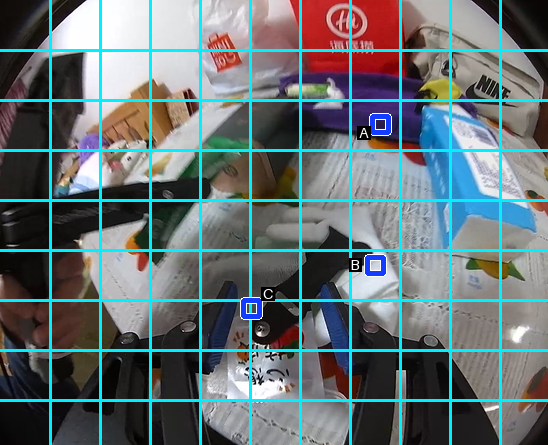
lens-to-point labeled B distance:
0.123 meters
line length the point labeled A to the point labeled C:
0.241 meters
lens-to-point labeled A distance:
0.209 meters
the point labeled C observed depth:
0.140 meters
